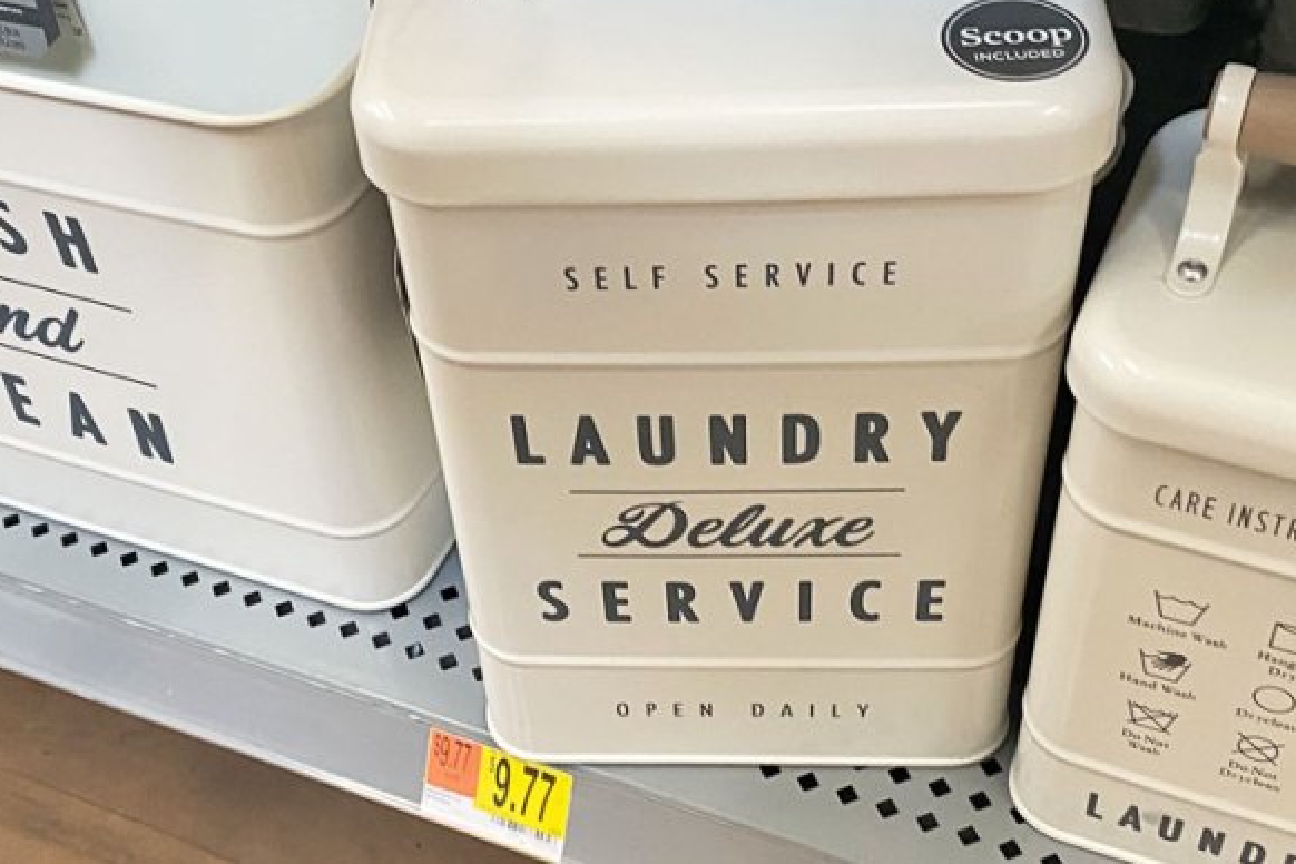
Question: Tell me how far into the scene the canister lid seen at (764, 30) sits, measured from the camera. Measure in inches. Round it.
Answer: 24 inches

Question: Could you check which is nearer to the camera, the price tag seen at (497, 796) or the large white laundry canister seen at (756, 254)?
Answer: the large white laundry canister

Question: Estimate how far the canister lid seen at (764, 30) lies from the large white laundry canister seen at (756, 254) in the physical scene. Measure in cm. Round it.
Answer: 5 centimetres

